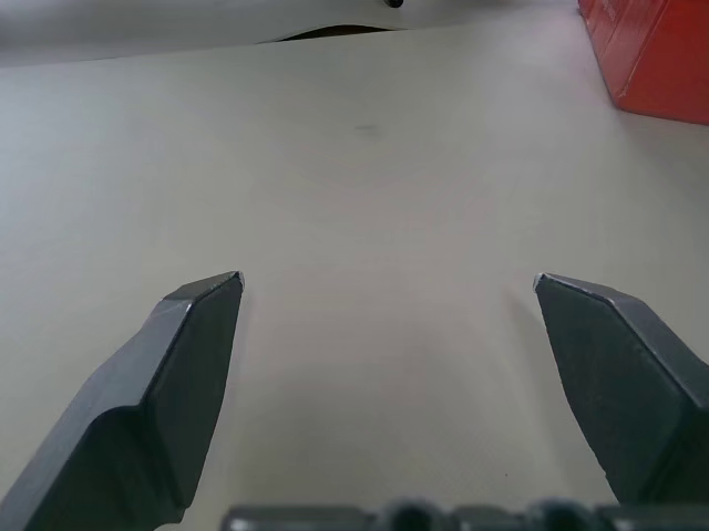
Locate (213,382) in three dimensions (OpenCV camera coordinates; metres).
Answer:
(-0.026, 0.022, 0.081)

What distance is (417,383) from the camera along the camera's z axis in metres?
0.105

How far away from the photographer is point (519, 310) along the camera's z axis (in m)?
0.120

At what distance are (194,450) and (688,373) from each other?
0.075 metres

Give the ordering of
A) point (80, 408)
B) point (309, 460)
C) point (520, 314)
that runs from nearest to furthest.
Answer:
1. point (80, 408)
2. point (309, 460)
3. point (520, 314)

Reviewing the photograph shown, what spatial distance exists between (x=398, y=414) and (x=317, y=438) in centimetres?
2.0

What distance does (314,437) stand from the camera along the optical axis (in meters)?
0.090

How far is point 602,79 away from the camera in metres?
0.216

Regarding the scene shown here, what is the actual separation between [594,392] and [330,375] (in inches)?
2.12

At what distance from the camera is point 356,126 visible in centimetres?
17.4

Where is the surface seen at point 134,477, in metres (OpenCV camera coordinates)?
(-0.031, 0.030, 0.061)

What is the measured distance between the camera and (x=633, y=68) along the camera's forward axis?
0.613 ft

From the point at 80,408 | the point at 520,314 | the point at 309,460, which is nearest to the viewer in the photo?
the point at 80,408

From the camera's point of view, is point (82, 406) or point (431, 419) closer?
point (82, 406)

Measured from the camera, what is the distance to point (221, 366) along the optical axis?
85 millimetres

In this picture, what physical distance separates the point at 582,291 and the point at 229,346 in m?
0.070

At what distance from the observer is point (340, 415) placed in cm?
9.5

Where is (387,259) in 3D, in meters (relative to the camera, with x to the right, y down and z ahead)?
(0.010, -0.001, 0.130)

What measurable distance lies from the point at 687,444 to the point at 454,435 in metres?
0.048

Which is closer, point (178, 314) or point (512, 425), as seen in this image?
point (178, 314)

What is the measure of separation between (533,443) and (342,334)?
0.050 metres

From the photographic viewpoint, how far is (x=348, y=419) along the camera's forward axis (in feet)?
0.314
